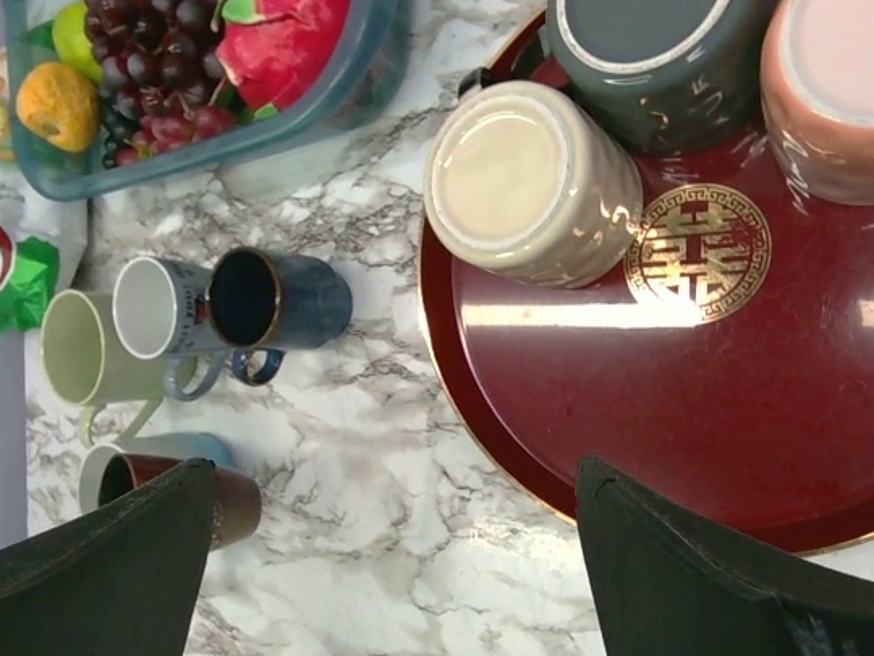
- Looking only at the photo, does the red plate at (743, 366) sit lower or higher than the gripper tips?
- In the photo, the red plate at (743, 366) appears higher than the gripper tips.
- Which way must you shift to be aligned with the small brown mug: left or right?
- Left!
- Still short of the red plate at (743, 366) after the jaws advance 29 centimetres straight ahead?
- no
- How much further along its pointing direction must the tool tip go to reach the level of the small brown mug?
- About 14.3 centimetres.
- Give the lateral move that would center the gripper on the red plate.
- Maybe 16.7 centimetres right.
